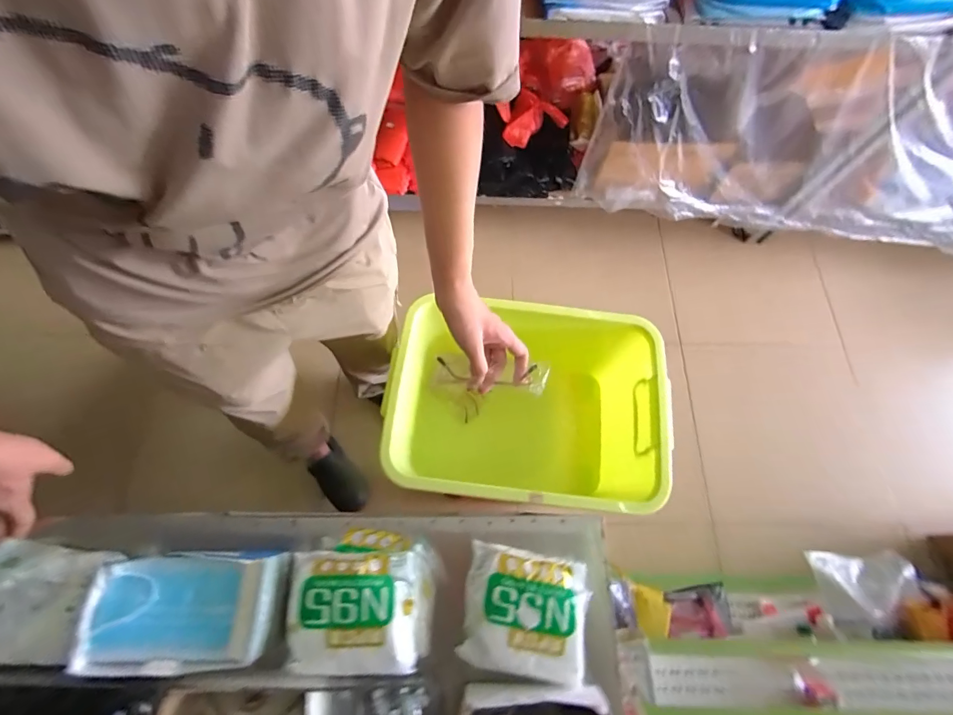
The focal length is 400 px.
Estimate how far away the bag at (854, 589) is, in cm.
107.7
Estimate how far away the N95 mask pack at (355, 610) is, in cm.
46.4
